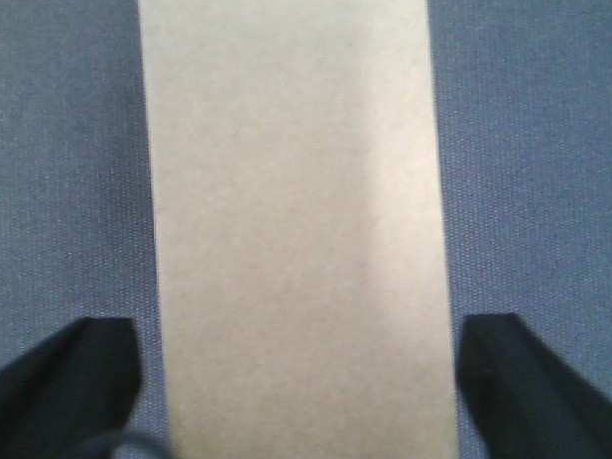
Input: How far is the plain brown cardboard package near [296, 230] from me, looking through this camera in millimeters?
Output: 89
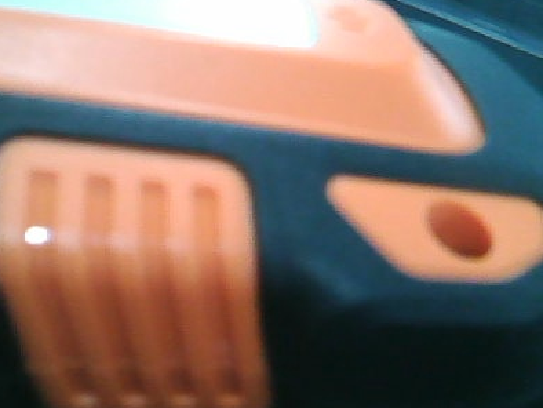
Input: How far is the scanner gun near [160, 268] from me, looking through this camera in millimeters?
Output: 55
